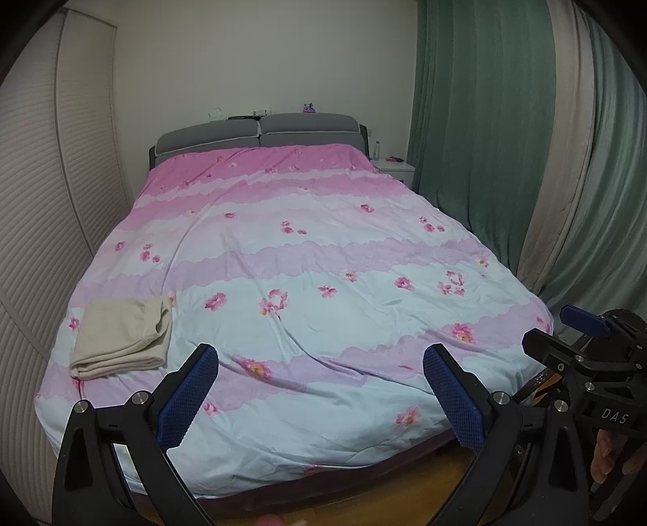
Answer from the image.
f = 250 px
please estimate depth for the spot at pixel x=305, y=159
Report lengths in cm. 146.6 cm
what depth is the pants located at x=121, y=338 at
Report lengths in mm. 444 mm
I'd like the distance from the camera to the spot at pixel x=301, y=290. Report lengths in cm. 65.8 cm
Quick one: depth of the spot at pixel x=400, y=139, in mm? 2217 mm
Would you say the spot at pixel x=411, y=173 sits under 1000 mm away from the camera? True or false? false
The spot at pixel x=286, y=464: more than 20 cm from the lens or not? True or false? true
